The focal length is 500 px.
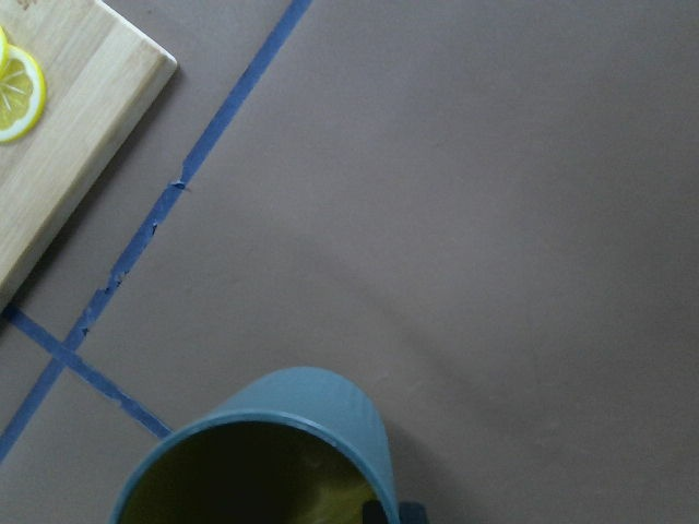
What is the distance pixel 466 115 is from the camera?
0.925ft

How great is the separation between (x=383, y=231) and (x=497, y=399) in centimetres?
11.3

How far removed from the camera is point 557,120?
277 millimetres

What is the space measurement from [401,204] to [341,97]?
0.07 m

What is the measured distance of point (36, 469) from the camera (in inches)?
12.32

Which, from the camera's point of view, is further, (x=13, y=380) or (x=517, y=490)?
(x=13, y=380)

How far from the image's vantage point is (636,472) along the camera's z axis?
27.5 cm

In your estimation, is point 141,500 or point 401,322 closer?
point 141,500

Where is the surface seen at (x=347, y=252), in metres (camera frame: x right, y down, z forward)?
(-0.002, -0.004, 0.291)

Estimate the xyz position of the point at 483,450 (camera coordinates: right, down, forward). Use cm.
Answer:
(7.4, 10.7, 28.4)

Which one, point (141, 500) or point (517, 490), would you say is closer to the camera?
point (141, 500)

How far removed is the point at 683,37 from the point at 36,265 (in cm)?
39.4

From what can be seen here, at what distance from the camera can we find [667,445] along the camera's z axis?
273mm

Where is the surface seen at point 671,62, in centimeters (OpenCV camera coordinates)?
(17.2, -10.6, 27.0)

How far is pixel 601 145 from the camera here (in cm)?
27.4

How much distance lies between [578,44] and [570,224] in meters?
0.10

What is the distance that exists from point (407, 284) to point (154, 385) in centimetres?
16.4

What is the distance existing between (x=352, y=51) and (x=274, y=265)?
5.15 inches

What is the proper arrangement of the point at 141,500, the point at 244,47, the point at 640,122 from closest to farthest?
the point at 141,500 < the point at 640,122 < the point at 244,47

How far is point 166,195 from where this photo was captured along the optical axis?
0.30 metres

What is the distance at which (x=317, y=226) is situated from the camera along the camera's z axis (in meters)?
0.29

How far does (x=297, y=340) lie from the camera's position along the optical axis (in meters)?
0.29

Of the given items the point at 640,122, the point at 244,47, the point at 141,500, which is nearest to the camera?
the point at 141,500
